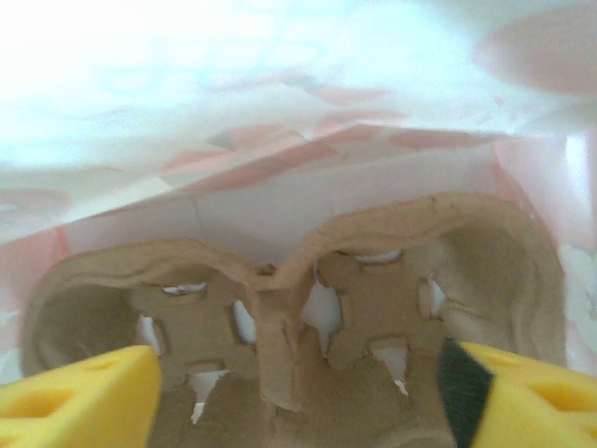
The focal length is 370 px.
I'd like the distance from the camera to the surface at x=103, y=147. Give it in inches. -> The surface at x=103, y=147 is at a depth of 6.6 inches.
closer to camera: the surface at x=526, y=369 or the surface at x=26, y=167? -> Looking at the surface at x=526, y=369 and the surface at x=26, y=167, the camera sits closer to the surface at x=526, y=369.
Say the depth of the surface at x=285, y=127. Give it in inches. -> Seen from the camera, the surface at x=285, y=127 lies at a depth of 6.5 inches.
